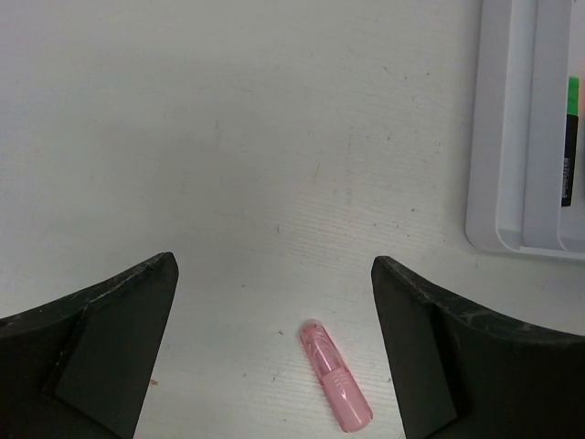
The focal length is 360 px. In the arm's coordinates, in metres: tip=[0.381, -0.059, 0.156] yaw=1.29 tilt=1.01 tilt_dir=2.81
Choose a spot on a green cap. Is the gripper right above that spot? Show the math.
Green cap: pixel (576, 104)
Where the gripper would land: (266, 265)
Error right in the picture ≈ 0.249 m
Error up in the picture ≈ 0.130 m
Picture right, in the arm's axes = (cos(yaw), sin(yaw)) = (cos(1.29), sin(1.29)) = (0.277, 0.961)
Picture up, in the arm's axes = (-sin(yaw), cos(yaw)) = (-0.961, 0.277)
Move = error right × picture right + error up × picture up = 0.249 × (0.277, 0.961) + 0.130 × (-0.961, 0.277) = (-0.056, 0.275) m
Target = tip + move = (0.381, -0.059) + (-0.056, 0.275) = (0.325, 0.216) m
Distance to move = √((-0.056)² + 0.275²) = 0.281 m
Lined up (within 0.02 m)? 0.281 ≥ 0.02, so no
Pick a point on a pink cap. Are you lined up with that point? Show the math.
Pink cap: pixel (352, 411)
Where the gripper would land: (266, 265)
Error right in the picture ≈ 0.065 m
Error up in the picture ≈ -0.108 m
Picture right, in the arm's axes = (cos(yaw), sin(yaw)) = (cos(1.29), sin(1.29)) = (0.277, 0.961)
Picture up, in the arm's axes = (-sin(yaw), cos(yaw)) = (-0.961, 0.277)
Move = error right × picture right + error up × picture up = 0.065 × (0.277, 0.961) + (-0.108) × (-0.961, 0.277) = (0.122, 0.033) m
Target = tip + move = (0.381, -0.059) + (0.122, 0.033) = (0.503, -0.026) m
Distance to move = √(0.122² + 0.033²) = 0.126 m
Lined up (within 0.02 m)? 0.126 ≥ 0.02, so no
